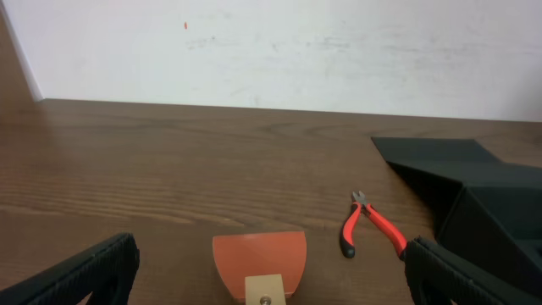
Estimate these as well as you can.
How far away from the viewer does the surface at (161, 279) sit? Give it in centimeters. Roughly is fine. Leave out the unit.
26
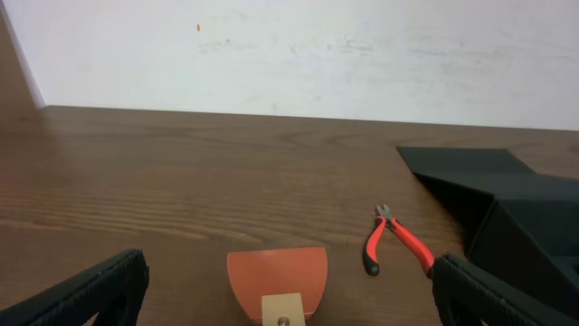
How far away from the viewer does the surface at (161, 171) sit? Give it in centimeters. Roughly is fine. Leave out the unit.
43
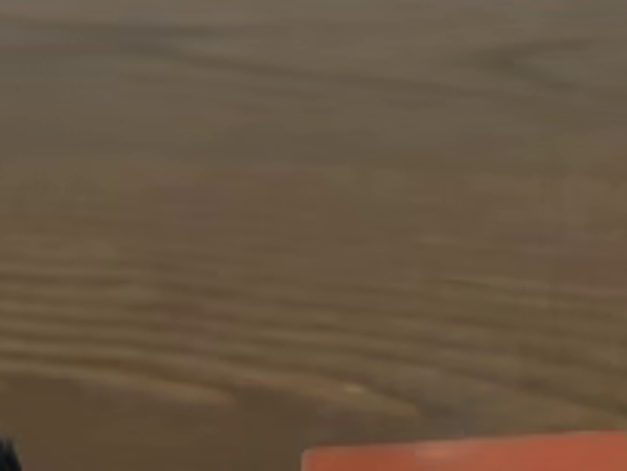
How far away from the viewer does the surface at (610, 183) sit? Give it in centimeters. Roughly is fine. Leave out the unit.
42
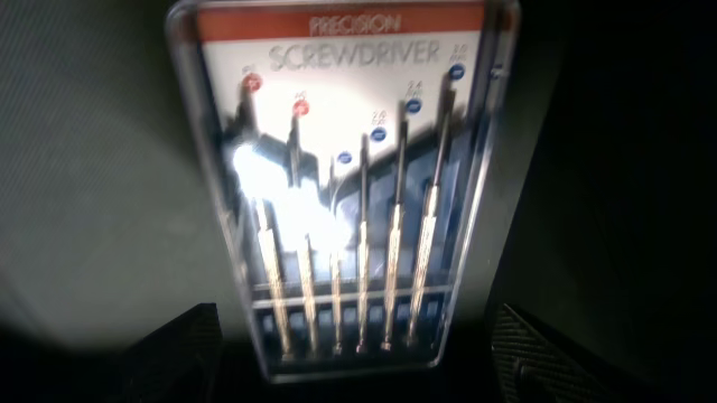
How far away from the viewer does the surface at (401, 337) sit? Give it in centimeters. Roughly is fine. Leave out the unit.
15
